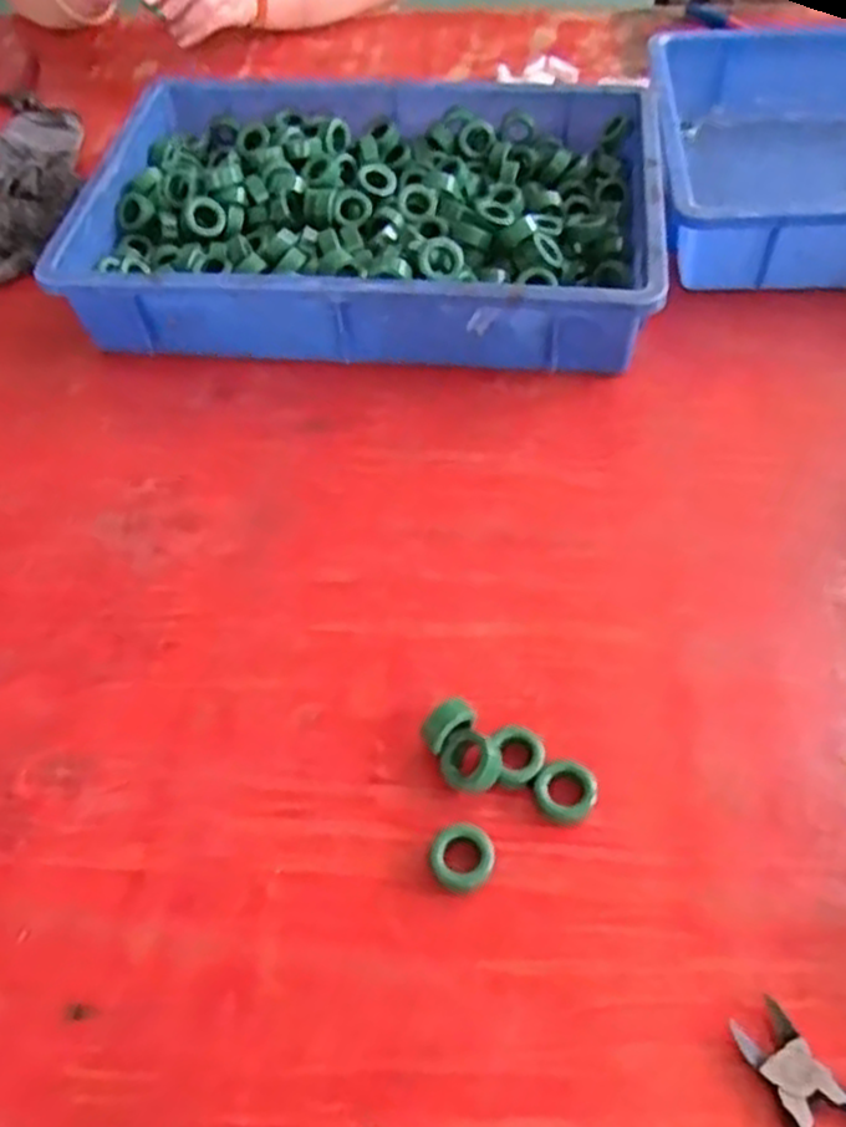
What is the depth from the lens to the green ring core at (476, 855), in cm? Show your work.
Edges: (461, 823), (461, 894)
Actual size parallel to the image plane ≈ 3.4 cm
Apparent size = 894 - 823 = 71 px
Focal length ≈ 900 px
Depth = focal length · actual size / apparent size = 900 · 3.4 / 71 = 43.1 cm
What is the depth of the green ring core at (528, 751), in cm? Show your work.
Edges: (517, 726), (517, 789)
Actual size parallel to the image plane ≈ 3.3 cm
Apparent size = 789 - 726 = 63 px
Depth = focal length · actual size / apparent size = 900 · 3.3 / 63 = 47.1 cm
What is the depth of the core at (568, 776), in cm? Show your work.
Edges: (532, 792), (597, 792)
Actual size parallel to the image plane ≈ 3.3 cm
Apparent size = 597 - 532 = 65 px
Depth = focal length · actual size / apparent size = 900 · 3.3 / 65 = 45.7 cm
